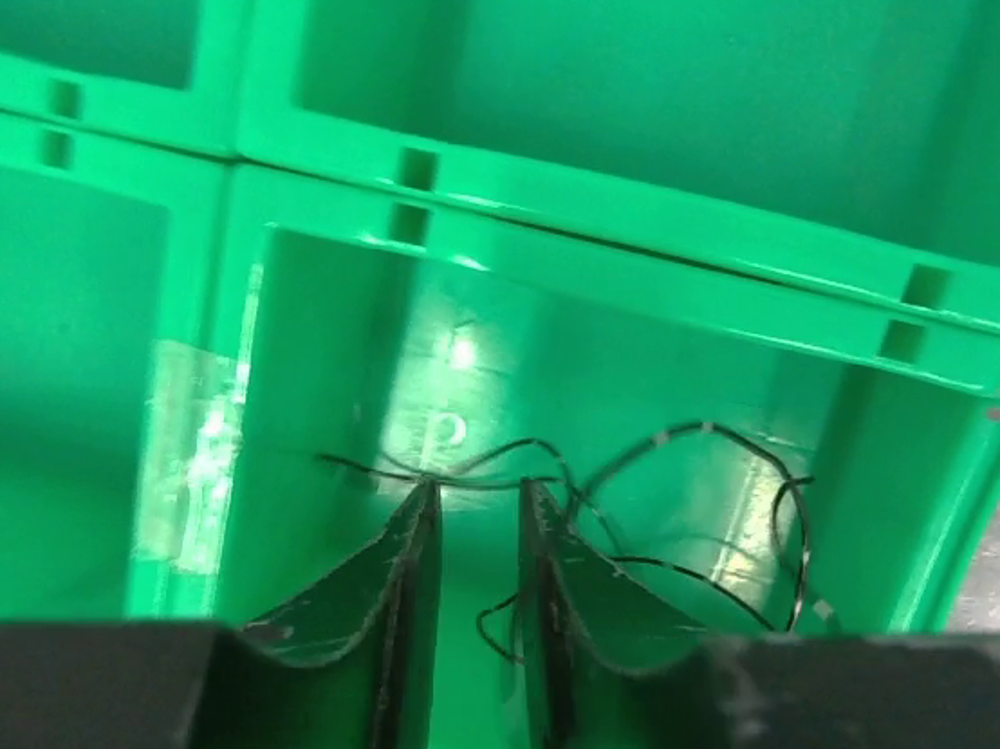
- Would rotating the camera to the left push the green divided bin located at (56, 244) further from the centre of view?
a) yes
b) no
- b) no
- Pulling the green compartment tray located at (831, 136) to centre it in the picture: is the trailing edge its right or left side?
a) left
b) right
- b) right
- If a curtain were drawn across the photo starting from the right edge, would the green divided bin located at (56, 244) be hidden before the centre is?
a) no
b) yes
- a) no
